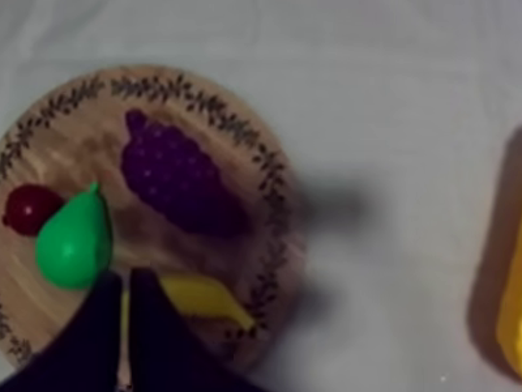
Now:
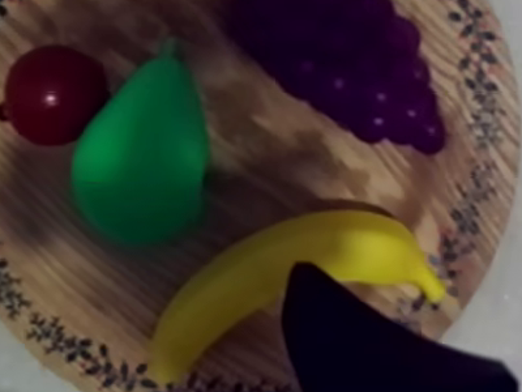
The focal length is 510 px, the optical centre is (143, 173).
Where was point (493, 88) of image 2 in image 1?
[282, 198]
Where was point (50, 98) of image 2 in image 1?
[28, 211]
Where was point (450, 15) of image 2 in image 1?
[254, 158]
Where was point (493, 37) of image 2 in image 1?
[283, 167]
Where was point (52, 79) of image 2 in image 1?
[29, 201]
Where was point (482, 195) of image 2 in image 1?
[278, 264]
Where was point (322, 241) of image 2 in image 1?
[163, 286]
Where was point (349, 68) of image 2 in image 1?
[172, 191]
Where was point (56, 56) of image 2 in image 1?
[33, 188]
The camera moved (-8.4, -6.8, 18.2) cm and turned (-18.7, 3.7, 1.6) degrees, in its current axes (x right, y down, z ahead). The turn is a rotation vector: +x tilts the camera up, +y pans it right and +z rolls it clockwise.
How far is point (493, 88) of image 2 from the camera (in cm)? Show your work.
Match in image 1: (282, 198)
Lens distortion: too large to triangulate
Depth by eye ≈ 19.7 cm
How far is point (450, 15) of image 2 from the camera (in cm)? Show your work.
Match in image 1: (254, 158)
Lens distortion: too large to triangulate
Depth by eye ≈ 19.9 cm
